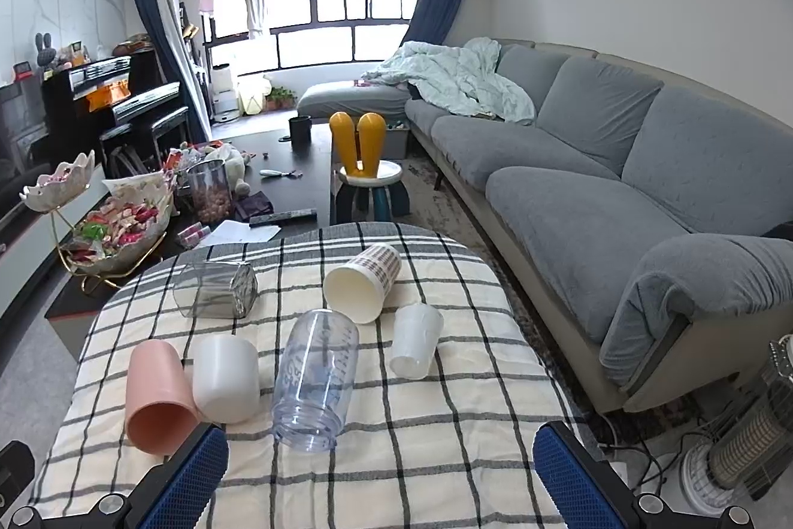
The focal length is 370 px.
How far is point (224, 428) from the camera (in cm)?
33.1
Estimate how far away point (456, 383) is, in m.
0.368
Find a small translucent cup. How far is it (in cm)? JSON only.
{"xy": [416, 339], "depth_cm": 35.7}
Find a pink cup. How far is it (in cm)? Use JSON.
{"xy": [157, 396], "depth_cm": 27.4}
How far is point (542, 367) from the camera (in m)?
0.381
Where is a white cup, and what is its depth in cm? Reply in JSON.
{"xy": [227, 378], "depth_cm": 31.1}
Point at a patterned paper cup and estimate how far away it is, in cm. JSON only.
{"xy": [362, 283], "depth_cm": 39.9}
